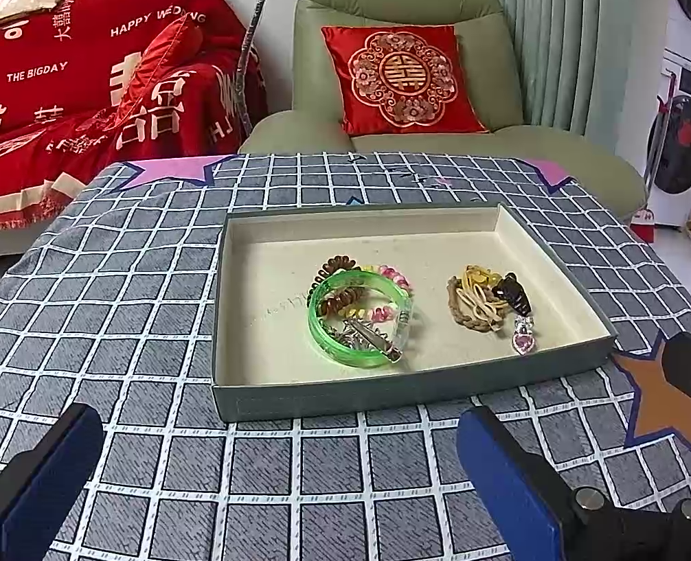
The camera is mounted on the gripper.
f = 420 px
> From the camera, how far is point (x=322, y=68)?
Roughly 45.4in.
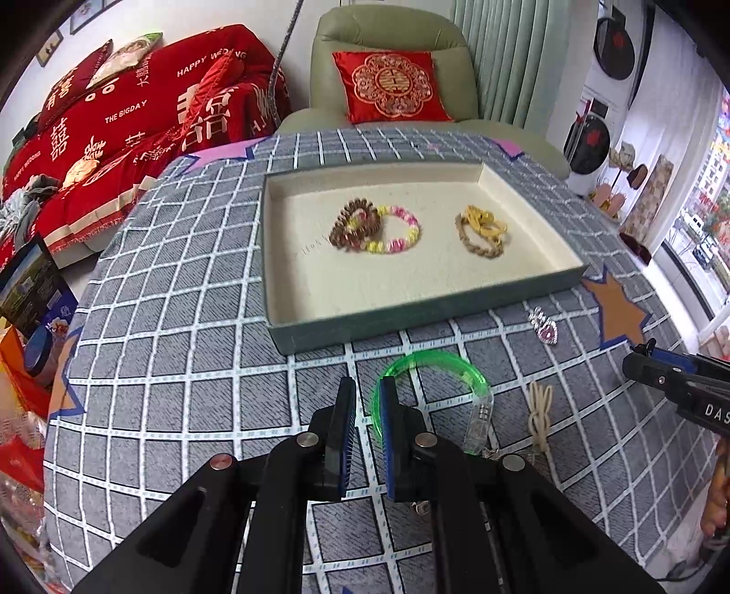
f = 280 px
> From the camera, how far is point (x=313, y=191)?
Roughly 11.8in.
